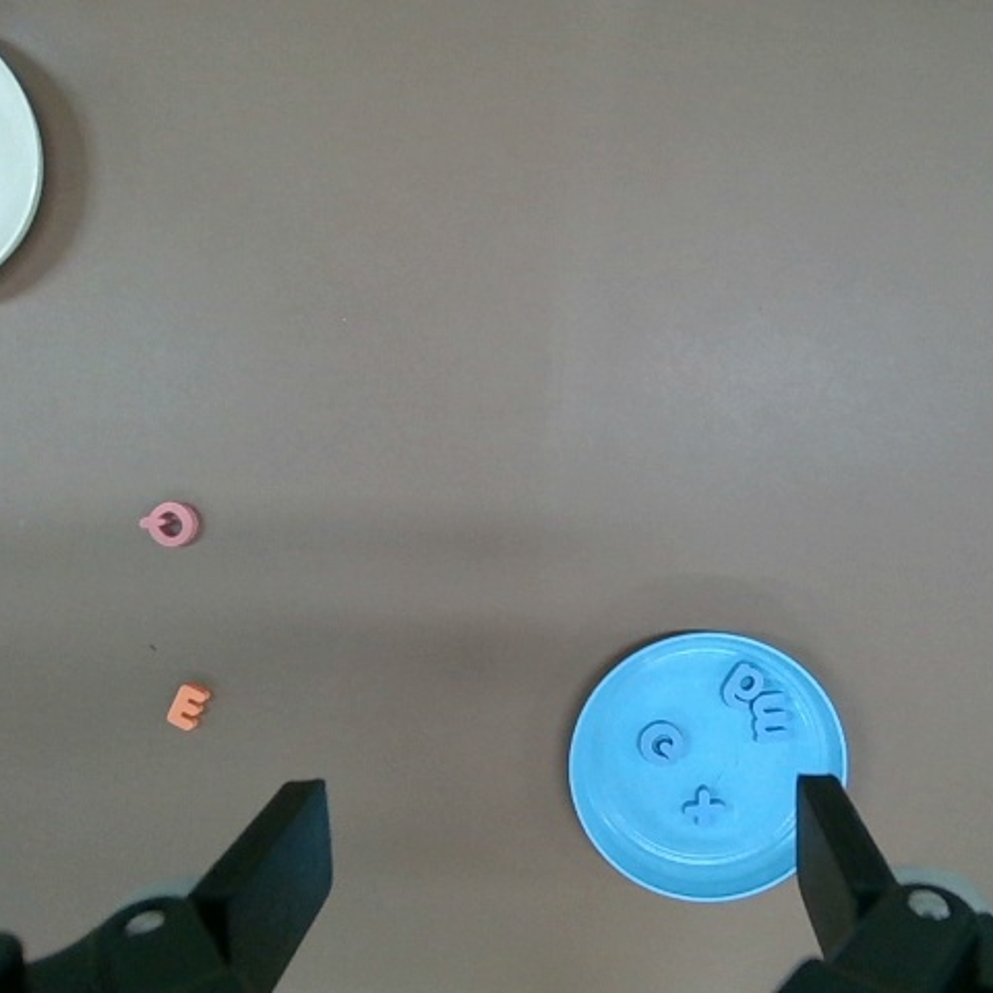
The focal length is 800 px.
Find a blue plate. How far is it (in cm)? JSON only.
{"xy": [700, 733], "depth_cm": 58.6}
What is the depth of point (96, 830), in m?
0.602
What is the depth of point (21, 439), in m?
0.582
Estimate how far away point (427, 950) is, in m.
0.605
